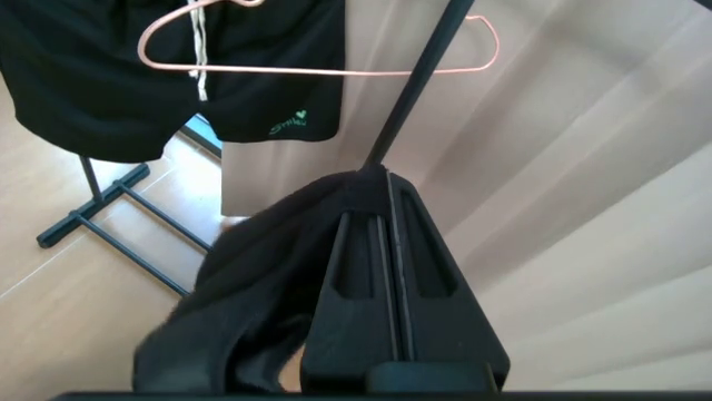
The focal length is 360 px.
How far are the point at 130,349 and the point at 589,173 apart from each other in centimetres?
124.1

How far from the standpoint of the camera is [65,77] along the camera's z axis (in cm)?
50.4

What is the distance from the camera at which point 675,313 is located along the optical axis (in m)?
0.709

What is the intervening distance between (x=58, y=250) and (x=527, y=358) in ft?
4.905

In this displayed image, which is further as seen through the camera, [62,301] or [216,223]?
[216,223]

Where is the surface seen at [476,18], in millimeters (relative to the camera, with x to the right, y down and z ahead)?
(177, -271, 531)

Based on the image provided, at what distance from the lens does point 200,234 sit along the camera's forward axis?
1.309m

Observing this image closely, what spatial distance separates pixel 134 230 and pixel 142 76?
0.890 metres

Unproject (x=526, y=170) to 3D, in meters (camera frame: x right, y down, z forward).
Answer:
(0.312, -0.057, 0.664)

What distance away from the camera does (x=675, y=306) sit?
0.699 m

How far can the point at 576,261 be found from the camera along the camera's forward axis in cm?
73.6

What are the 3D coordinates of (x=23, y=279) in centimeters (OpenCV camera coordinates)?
(-98.1, 22.7, 104.4)

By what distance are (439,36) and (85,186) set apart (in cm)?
139.5

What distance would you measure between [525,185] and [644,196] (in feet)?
0.601

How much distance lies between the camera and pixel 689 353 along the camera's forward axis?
76.2cm

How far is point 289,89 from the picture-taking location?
667mm

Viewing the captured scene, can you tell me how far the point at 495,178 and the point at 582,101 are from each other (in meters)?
0.209

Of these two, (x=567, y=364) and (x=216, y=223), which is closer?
(x=567, y=364)

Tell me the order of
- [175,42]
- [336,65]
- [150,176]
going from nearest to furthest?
[175,42] → [336,65] → [150,176]

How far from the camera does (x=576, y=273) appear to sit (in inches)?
30.00

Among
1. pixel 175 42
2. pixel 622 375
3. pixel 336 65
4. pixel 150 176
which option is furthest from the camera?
pixel 150 176

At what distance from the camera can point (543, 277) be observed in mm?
810

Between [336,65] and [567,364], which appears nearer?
[336,65]
